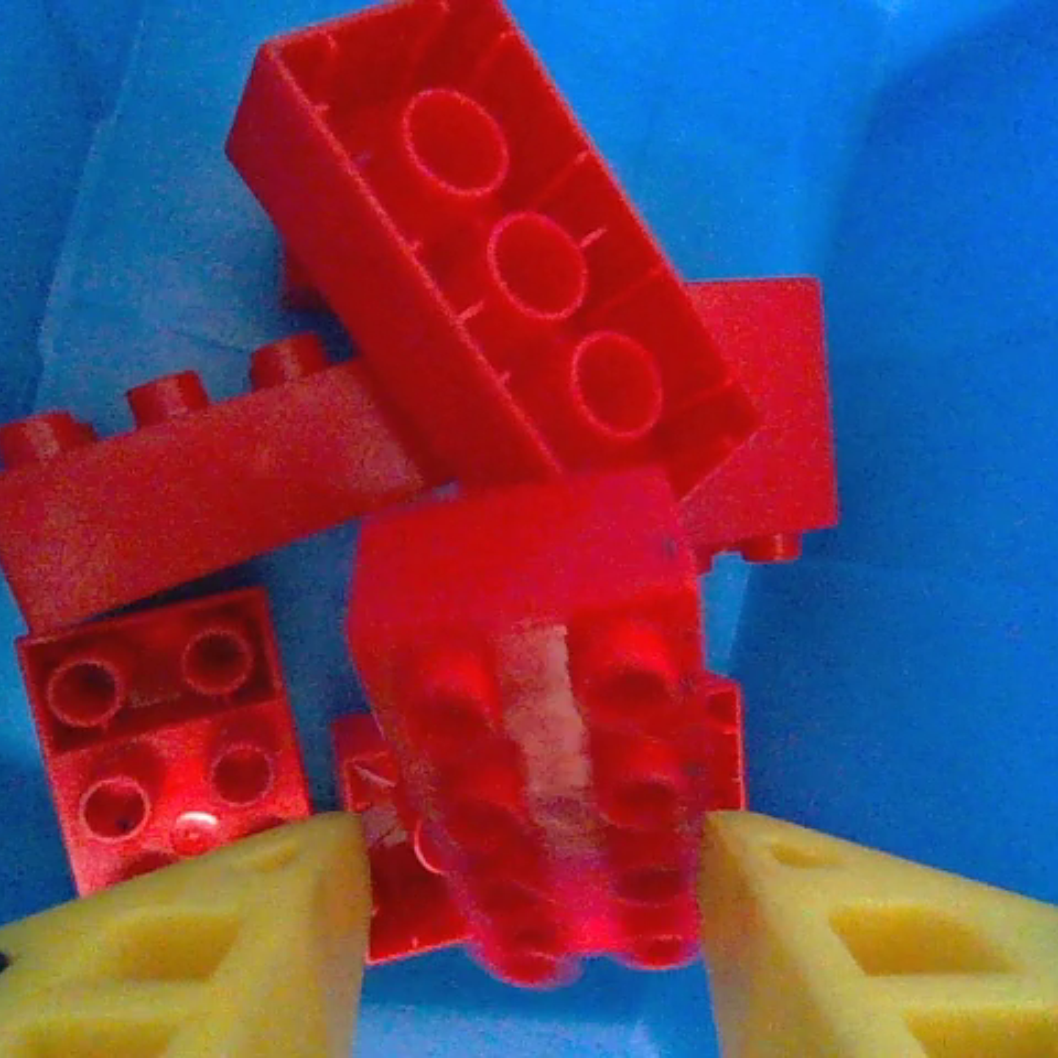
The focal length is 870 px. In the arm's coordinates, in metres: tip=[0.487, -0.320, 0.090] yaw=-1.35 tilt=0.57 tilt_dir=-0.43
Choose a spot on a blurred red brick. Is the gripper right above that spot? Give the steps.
Blurred red brick: pixel (538, 684)
Spot straight below the gripper: (532, 859)
Offset right in the image ~ -0.004 m
Offset up in the image ~ 0.021 m
Image right, in the arm's axes = (cos(yaw), sin(yaw)) = (cos(-1.35), sin(-1.35)) = (0.219, -0.976)
Image up, in the arm's axes = (-sin(yaw), cos(yaw)) = (0.976, 0.219)
Move = offset right * image right + offset up * image up = -0.004 * (0.219, -0.976) + 0.021 * (0.976, 0.219) = (0.020, 0.009) m
New position = tip + move = (0.487, -0.320) + (0.020, 0.009) = (0.507, -0.311) m
Distance to move = sqrt(0.020**2 + 0.009**2) = 0.022 m
Lined up (within 0.02 m)? 0.022 >= 0.02, so no
